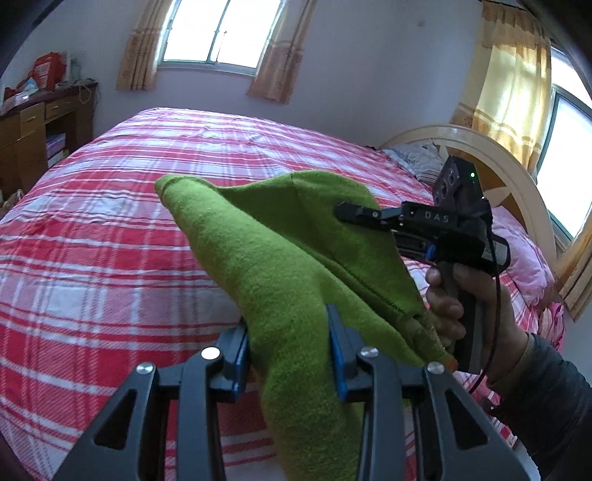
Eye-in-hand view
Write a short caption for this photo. A gripper holds up a piece of green cloth over a bed with a plaid cover.
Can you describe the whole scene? This is a bedroom with a bed covered in a red and white plaid spread, a curved headboard, a wooden desk on the left and windows with yellowish curtains. In front, black gripper jaws are near a green fabric item that hangs over the bed. On the right, a person's hand holds a second black gripping device that is also at the fabric.
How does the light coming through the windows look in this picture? Very bright and washed out
Please tell me the depth of point (432,153) as seen from the camera. No need to be exact. 1.22 m
